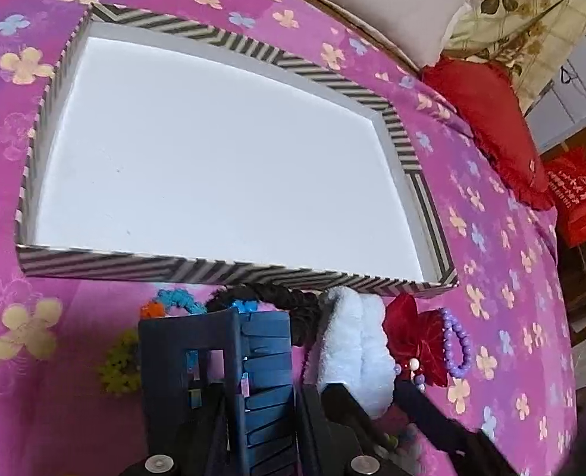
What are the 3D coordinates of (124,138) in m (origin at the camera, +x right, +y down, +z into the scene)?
(-0.111, -0.071, 0.222)

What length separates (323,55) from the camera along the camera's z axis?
1.460 feet

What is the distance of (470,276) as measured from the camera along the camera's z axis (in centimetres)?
40.2

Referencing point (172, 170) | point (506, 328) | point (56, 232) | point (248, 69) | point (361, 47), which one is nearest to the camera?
point (56, 232)

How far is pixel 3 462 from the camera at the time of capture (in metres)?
0.10

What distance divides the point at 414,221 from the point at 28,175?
1.069 feet

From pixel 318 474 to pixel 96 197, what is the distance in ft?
0.62

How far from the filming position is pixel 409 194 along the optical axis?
363 millimetres

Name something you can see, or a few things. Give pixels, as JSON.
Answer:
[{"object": "black hair tie", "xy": [265, 298]}]

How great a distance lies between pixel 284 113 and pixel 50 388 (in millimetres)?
287

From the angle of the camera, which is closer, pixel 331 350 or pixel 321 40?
pixel 331 350

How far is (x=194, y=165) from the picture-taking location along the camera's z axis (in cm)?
24.4

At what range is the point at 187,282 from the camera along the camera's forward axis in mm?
199

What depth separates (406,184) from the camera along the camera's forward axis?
368mm

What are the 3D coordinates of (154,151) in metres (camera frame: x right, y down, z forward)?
(-0.091, -0.061, 0.231)

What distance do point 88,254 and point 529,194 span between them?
0.83 metres

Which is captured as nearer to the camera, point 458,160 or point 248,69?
point 248,69

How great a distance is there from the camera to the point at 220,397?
0.329 ft
